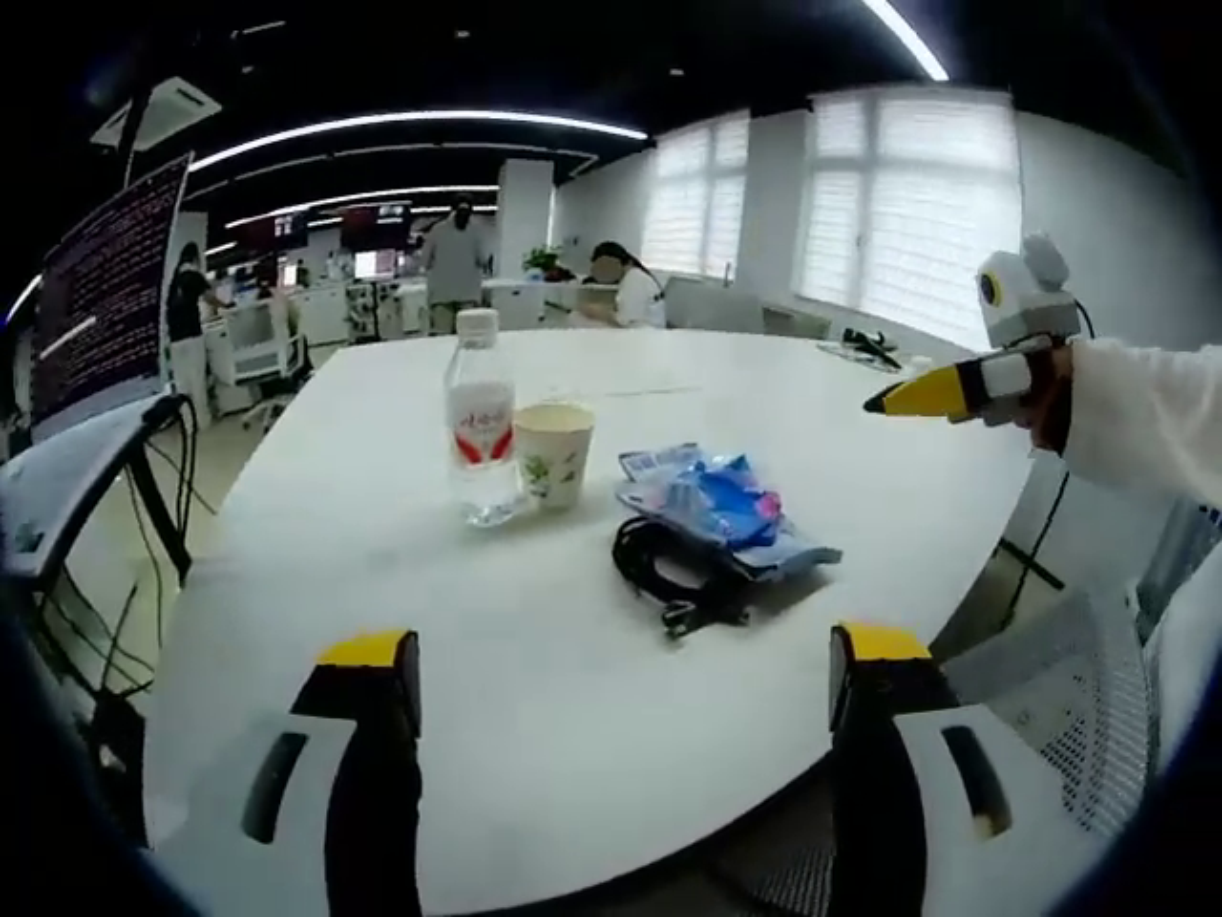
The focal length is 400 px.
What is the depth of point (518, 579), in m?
0.28
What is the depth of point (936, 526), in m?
0.39
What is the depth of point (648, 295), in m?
2.41
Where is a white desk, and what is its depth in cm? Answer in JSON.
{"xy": [571, 650], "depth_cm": 23.5}
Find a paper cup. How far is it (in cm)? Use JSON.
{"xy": [556, 453], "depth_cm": 33.6}
